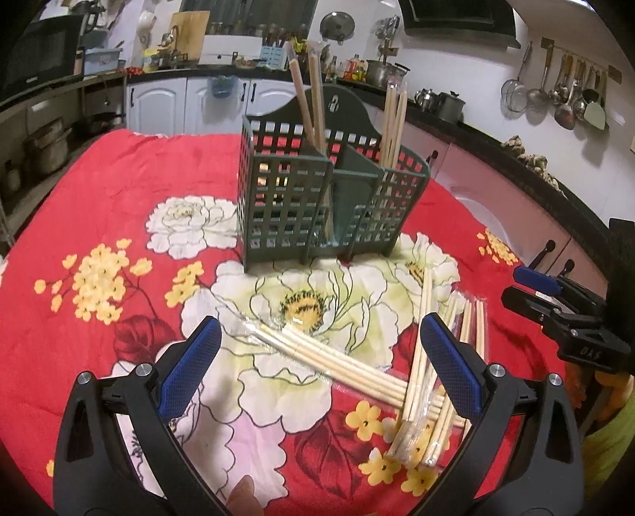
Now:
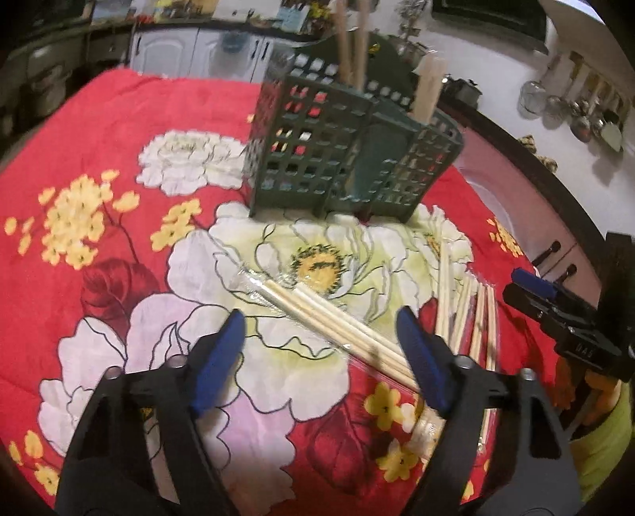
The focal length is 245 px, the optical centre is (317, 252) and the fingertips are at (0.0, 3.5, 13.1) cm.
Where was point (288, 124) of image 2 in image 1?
[262, 193]
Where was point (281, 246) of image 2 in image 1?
[270, 296]
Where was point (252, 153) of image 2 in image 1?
[240, 216]
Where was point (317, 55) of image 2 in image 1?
[281, 120]
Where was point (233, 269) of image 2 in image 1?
[233, 318]
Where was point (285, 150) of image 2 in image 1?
[264, 215]
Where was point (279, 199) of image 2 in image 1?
[267, 254]
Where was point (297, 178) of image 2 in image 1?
[279, 235]
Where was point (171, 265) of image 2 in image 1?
[183, 318]
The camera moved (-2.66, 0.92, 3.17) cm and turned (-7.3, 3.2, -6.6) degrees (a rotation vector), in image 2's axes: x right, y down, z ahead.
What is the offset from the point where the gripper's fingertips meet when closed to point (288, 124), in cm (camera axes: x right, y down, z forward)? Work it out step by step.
Match in image 1: (262, 193)
Lens distortion: large, but it has little effect on this depth
Without the rotation = (262, 193) rotated by (7.3, -3.2, 6.6) degrees = (254, 150)
Shift in x = 254 - 288 = -34 px
Pixels from centre = 254 - 317 = -63 px
Depth = (focal length · move right - pixels from centre · move ahead) / shift = (245 · (-2.66) - (-63) · 3.17) / (-34) = (-651.7 - (-199.71)) / (-34) = -451.99 / (-34) = 13.3 cm
Right of the camera ≈ -1.7 cm
Down from the camera ≈ -7.7 cm
Offset = (right, down, depth) - fingertips = (-1.7, -7.7, 13.3) - (0.0, 3.5, 13.1) = (-1.7, -11.2, 0.2) cm
Between the fingers? no
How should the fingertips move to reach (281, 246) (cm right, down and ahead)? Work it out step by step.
Match in image 1: (270, 296)
Lens distortion: small
Without the rotation = (270, 296) rotated by (7.3, -3.2, 6.6) degrees = (253, 258)
Shift in x = 253 - 281 = -28 px
Pixels from centre = 253 - 317 = -64 px
Depth = (focal length · move right - pixels from centre · move ahead) / shift = (245 · (-2.66) - (-64) · 3.17) / (-28) = (-651.7 - (-202.88)) / (-28) = -448.82 / (-28) = 16.0 cm
Right of the camera = (x - centre x) · depth / focal length = (281 - 317) · 16.0 / 245 = -2.4 cm
Down from the camera = (y - centre y) · depth / focal length = (246 - 252) · 16.0 / 245 = -0.4 cm
Offset = (right, down, depth) - fingertips = (-2.4, -0.4, 16.0) - (0.0, 3.5, 13.1) = (-2.4, -3.9, 2.9) cm
Between the fingers? no
